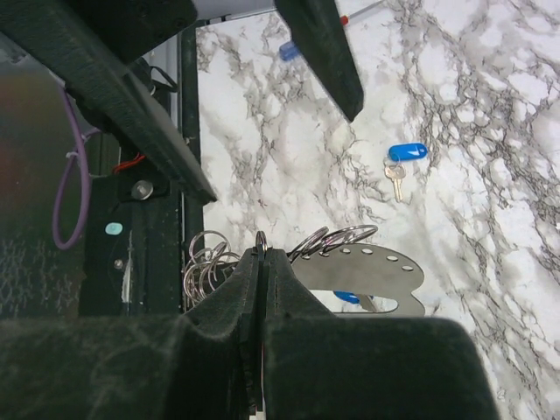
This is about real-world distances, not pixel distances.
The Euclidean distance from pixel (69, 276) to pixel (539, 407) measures 52 centimeters.
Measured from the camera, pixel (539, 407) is 31 centimeters away.
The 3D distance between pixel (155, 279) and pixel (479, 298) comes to 36 centimeters.
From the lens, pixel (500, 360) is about 32 centimeters away.
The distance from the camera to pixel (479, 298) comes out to 35 centimeters.
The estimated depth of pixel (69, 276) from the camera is 42 centimeters.
